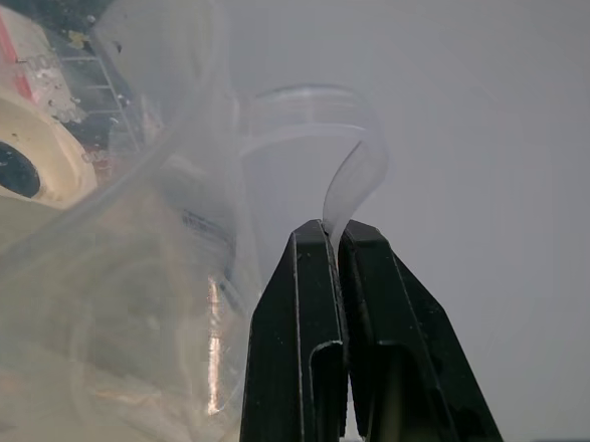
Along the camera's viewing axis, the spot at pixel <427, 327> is 6.5 centimetres out.
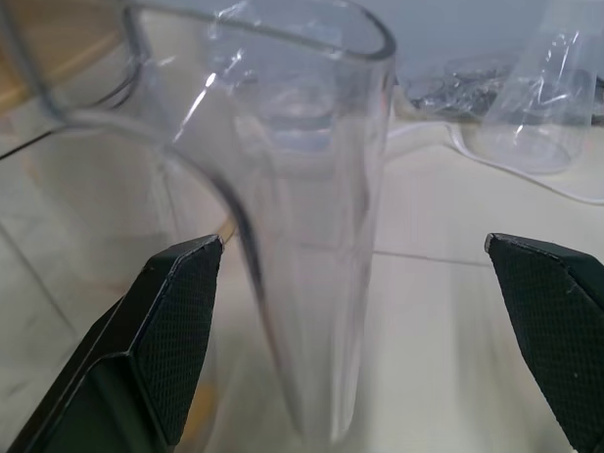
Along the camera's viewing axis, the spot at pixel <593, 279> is 7.0 centimetres out.
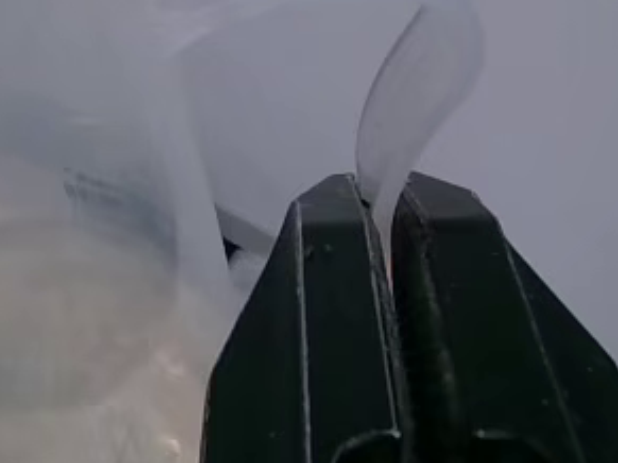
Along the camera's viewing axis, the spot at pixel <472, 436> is 6.1 centimetres out.
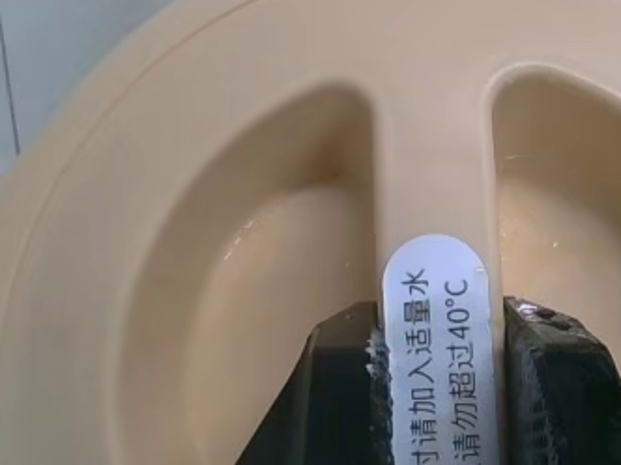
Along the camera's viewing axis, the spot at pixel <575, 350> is 7.6 centimetres out.
